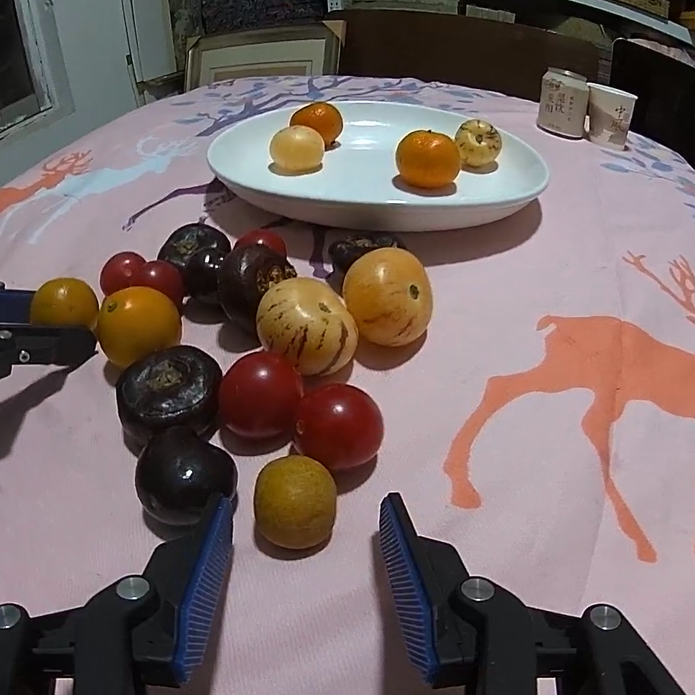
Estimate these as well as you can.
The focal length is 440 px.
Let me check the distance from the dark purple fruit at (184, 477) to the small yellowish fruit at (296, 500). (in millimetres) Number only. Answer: 35
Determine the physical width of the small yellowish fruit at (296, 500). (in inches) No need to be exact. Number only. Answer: 1
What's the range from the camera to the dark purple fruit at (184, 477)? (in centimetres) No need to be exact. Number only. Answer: 13
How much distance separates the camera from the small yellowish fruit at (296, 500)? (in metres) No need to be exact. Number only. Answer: 0.12
